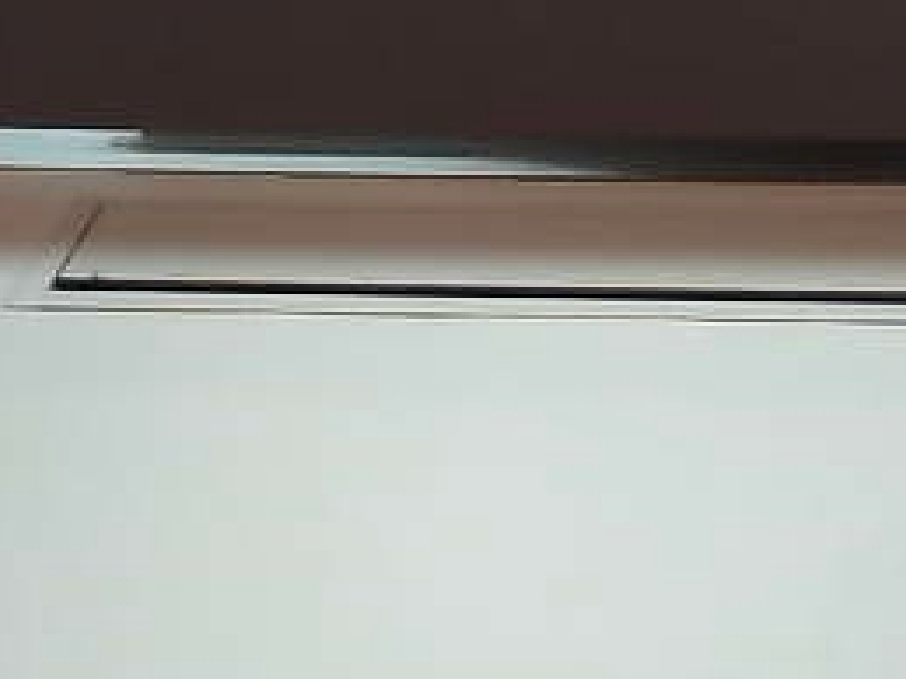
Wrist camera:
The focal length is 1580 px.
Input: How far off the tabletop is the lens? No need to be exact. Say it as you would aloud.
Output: two hundred thirty-six millimetres
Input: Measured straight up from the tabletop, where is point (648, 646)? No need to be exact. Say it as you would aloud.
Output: zero millimetres
